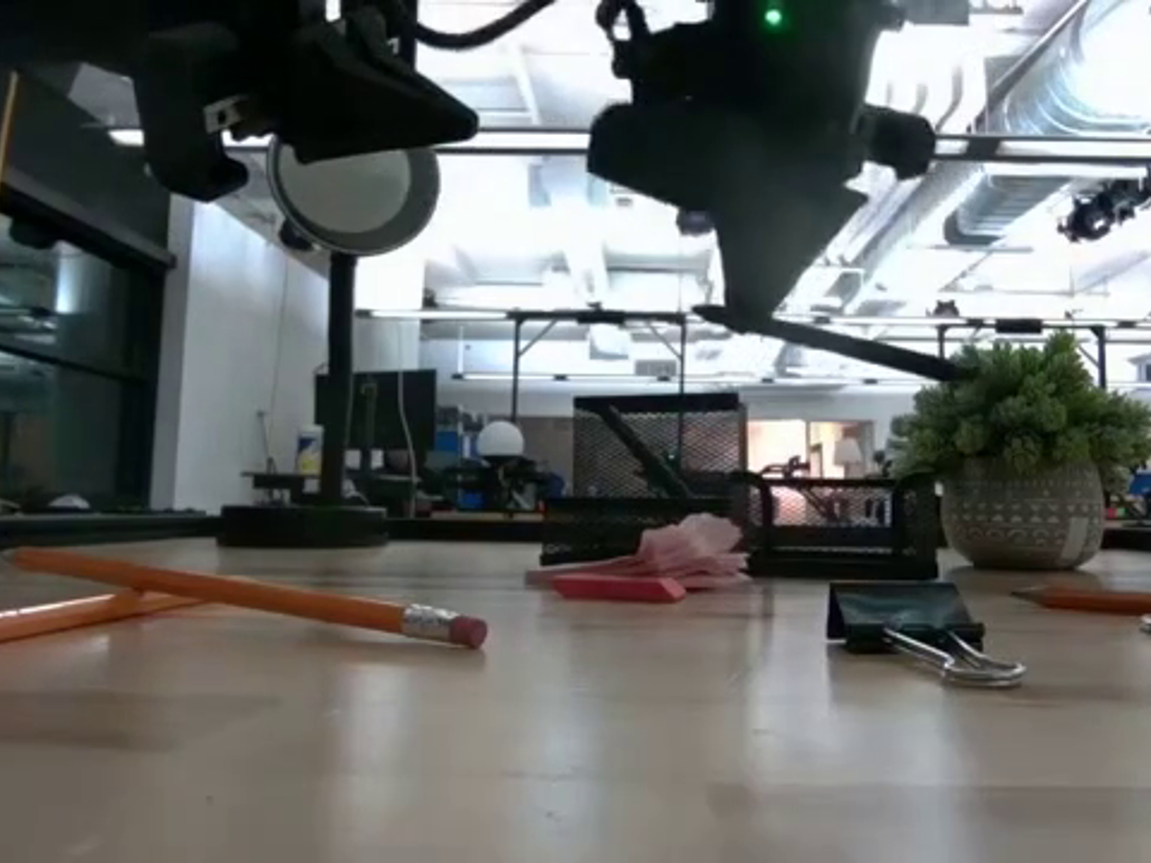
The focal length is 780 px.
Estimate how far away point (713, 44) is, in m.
0.321
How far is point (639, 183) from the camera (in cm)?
28.5
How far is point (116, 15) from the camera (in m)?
0.347
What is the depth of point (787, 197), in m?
0.324
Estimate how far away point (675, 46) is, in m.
0.327
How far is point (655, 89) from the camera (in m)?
0.353
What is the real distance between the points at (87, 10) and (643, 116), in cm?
26.8
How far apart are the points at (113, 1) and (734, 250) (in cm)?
29.6
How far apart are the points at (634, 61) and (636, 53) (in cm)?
0.3
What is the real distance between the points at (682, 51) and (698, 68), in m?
0.010
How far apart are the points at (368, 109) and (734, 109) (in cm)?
16.8
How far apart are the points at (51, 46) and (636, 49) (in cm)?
28.1
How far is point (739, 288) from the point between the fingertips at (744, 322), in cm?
2.3
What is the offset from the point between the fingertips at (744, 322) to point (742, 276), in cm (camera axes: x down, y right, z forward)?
-1.8, -0.4, -2.3
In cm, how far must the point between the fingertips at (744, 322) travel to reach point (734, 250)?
4.1
